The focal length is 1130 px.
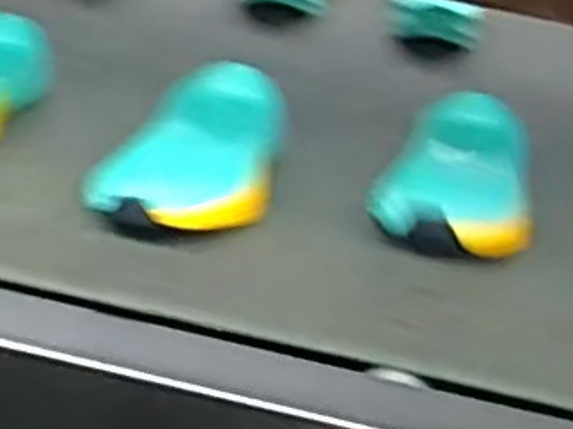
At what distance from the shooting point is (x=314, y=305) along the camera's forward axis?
23.40 inches

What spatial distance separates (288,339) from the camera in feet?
1.844

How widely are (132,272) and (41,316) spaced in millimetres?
65

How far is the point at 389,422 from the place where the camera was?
0.496 meters

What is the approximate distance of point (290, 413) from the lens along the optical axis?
1.606ft

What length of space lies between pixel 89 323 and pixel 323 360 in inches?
4.40

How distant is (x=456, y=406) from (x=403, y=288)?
11.2 cm

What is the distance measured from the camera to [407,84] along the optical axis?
94.1 cm

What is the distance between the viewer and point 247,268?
608mm

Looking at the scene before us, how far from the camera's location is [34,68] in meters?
0.767

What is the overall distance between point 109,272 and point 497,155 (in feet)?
0.915

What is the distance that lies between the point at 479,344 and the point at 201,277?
0.486ft

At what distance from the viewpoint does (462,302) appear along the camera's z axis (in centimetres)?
59.7

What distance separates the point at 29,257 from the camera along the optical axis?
58.5cm

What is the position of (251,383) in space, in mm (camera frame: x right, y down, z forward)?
(-16, 76, 512)

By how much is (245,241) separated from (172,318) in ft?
0.246

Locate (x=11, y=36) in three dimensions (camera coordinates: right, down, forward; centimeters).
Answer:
(-18.8, -12.2, 78.1)

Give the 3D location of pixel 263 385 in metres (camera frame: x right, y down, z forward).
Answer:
(-0.010, 0.077, 0.511)
